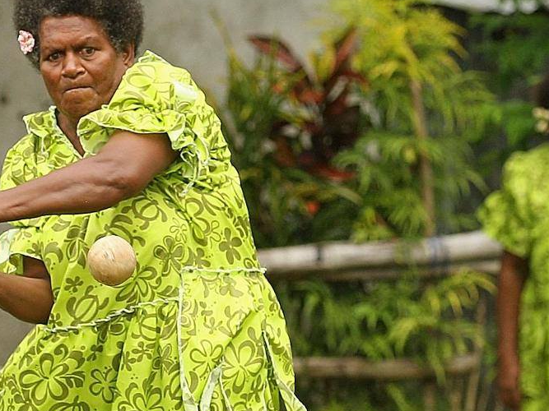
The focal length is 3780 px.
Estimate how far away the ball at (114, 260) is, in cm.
705.9
